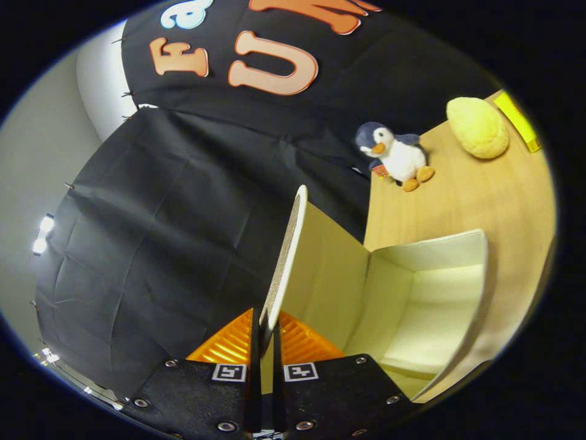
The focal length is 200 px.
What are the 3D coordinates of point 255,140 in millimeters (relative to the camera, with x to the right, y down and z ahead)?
(-179, -467, 940)

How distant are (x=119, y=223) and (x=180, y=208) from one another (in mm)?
329

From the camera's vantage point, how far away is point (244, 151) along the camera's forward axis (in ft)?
3.035

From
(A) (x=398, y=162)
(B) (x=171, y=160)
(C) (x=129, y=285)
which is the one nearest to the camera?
(A) (x=398, y=162)

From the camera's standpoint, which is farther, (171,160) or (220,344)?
(171,160)

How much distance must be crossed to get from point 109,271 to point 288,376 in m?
0.992

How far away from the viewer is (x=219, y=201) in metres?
0.846

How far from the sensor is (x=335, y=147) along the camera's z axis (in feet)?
3.012

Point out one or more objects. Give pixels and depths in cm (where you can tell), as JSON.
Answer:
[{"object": "small plush penguin", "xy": [395, 155], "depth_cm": 49.3}, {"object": "light wooden table", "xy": [486, 195]}, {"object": "cream-coloured storage box", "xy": [472, 288]}, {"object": "yellow rounded plush", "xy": [477, 128]}]

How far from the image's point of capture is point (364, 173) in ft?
3.249

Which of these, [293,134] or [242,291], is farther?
[293,134]

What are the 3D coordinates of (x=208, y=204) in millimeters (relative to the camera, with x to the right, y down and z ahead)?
(-372, -82, 830)

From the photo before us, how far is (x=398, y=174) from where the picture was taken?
0.522 metres

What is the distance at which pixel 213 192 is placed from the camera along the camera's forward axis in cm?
85.4

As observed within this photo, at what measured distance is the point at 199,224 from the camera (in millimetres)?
791

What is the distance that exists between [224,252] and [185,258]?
171mm

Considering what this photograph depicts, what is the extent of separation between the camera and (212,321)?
2.215 ft

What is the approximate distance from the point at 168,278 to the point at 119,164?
2.528 ft
